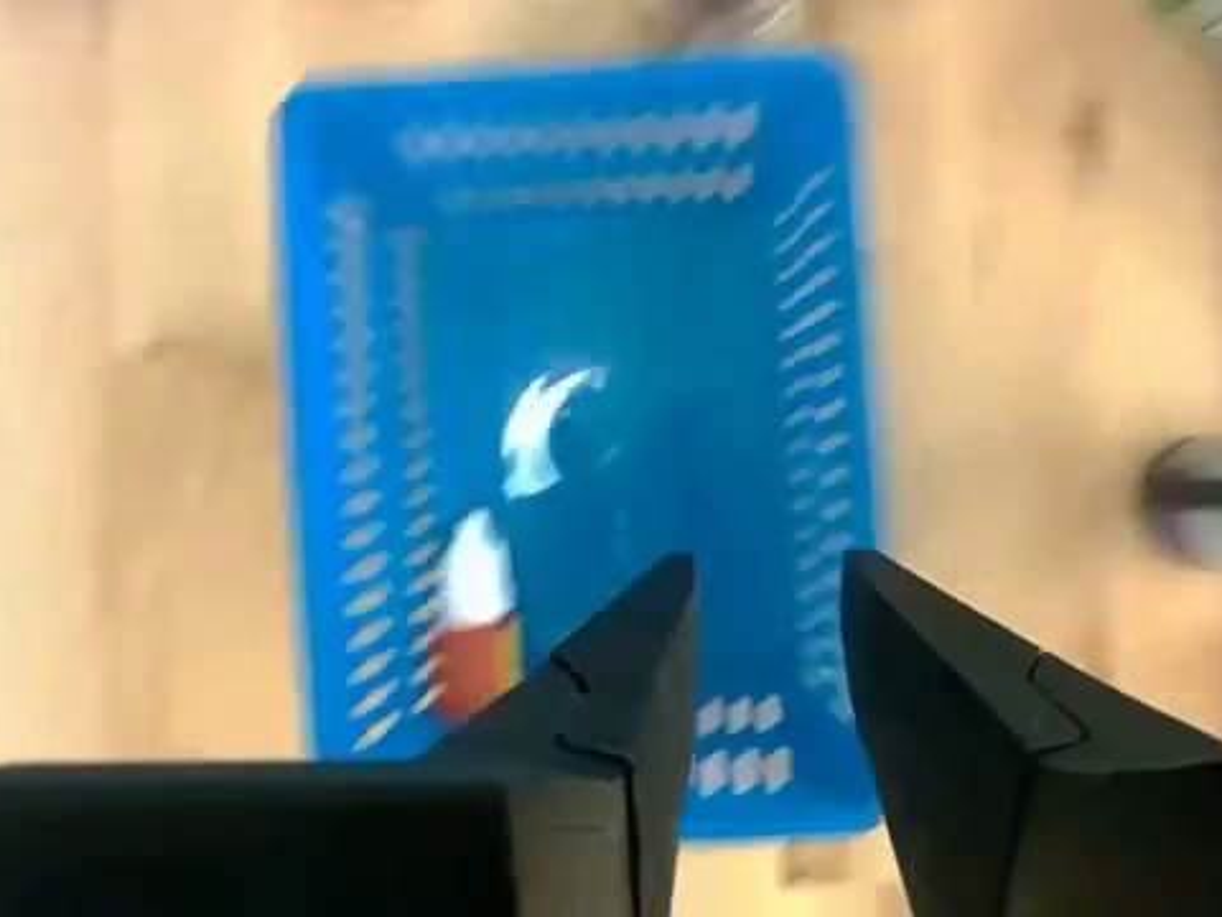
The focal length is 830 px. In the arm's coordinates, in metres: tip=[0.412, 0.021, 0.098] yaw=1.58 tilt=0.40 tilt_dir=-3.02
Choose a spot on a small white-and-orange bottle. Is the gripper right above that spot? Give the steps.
Small white-and-orange bottle: at (472, 612)
Where the gripper would land: (766, 538)
Gap right in the image ≈ -0.071 m
Gap up in the image ≈ -0.017 m
Image right, in the arm's axes = (cos(yaw), sin(yaw)) = (cos(1.58), sin(1.58)) = (-0.009, 1.000)
Image up, in the arm's axes = (-sin(yaw), cos(yaw)) = (-1.000, -0.009)
Move = gap right * image right + gap up * image up = -0.071 * (-0.009, 1.000) + (-0.017) * (-1.000, -0.009) = (0.018, -0.071) m
New position = tip + move = (0.412, 0.021) + (0.018, -0.071) = (0.430, -0.050) m
Distance to move = sqrt(0.018^2 + (-0.071)^2) = 0.073 m
Lined up (within 0.02 m)? 0.073 >= 0.02, so no
